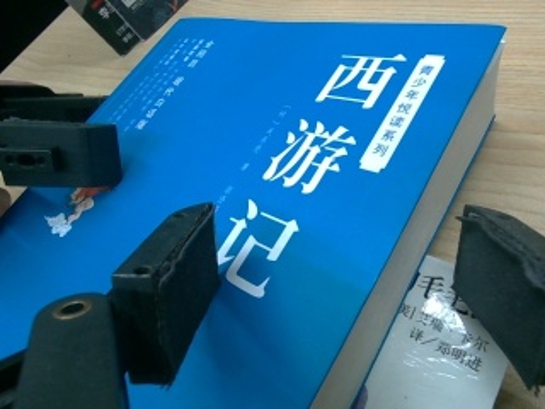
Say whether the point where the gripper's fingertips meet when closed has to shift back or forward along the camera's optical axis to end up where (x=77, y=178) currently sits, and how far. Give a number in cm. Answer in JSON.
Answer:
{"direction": "forward", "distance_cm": 2.8}

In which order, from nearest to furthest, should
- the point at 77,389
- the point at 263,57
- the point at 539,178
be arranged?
the point at 77,389
the point at 539,178
the point at 263,57

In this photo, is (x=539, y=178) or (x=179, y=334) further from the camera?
(x=539, y=178)

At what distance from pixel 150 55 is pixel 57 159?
8.9 centimetres

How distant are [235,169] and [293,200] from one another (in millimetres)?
24

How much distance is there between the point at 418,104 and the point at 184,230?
7.4 centimetres

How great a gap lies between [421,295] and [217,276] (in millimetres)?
62

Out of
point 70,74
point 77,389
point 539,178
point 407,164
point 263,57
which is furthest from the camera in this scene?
point 70,74

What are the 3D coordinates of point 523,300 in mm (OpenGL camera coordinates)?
(46, -18, -64)

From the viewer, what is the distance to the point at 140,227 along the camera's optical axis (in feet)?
0.386

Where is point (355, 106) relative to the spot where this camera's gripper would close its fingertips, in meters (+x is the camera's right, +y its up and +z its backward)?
(0.007, 0.037, -0.003)

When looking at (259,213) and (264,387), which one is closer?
(264,387)

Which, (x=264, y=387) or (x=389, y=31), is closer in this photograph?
(x=264, y=387)

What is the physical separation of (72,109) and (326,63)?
145 mm

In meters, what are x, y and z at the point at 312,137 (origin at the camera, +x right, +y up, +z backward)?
(0.013, 0.021, -0.115)

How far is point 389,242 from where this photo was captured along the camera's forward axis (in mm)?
81

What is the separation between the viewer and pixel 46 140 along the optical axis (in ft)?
0.443

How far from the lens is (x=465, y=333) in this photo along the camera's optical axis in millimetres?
99

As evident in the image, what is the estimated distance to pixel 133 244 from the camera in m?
0.114

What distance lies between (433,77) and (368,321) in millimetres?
74

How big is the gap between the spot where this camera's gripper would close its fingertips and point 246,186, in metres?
0.030

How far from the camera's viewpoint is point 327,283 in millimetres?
88

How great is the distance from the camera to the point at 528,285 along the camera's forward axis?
0.204 ft

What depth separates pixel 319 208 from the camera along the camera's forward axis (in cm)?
10.1

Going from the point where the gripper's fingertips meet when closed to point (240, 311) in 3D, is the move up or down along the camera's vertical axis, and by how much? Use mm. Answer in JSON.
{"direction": "down", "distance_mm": 18}

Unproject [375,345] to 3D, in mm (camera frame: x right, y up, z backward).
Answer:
(29, -39, -101)

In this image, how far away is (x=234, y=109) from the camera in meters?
0.133
